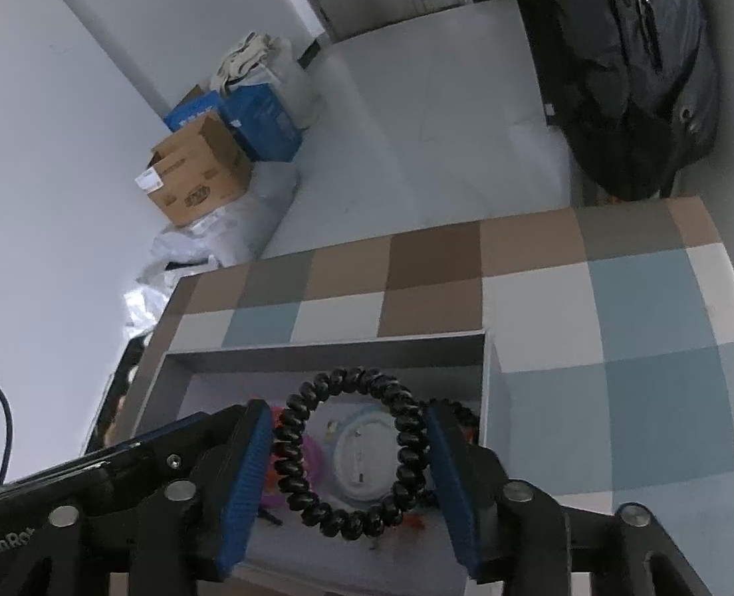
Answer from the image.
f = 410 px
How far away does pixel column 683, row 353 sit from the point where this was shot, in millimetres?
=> about 152 mm
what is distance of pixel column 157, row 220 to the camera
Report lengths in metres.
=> about 1.122 m
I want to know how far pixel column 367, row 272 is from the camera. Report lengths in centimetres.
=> about 27.7 cm
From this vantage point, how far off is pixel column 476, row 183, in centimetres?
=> about 92.4 cm
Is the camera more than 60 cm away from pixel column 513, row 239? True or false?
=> false
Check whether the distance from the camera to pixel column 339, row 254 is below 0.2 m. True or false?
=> false
